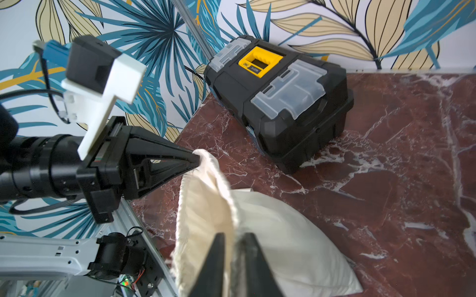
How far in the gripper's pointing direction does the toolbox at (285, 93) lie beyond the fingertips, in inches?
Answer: about 10.6 inches
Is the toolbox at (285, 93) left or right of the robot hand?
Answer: right
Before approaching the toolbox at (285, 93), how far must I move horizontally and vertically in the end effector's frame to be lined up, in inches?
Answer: 3.8 inches to the right / 1.1 inches up
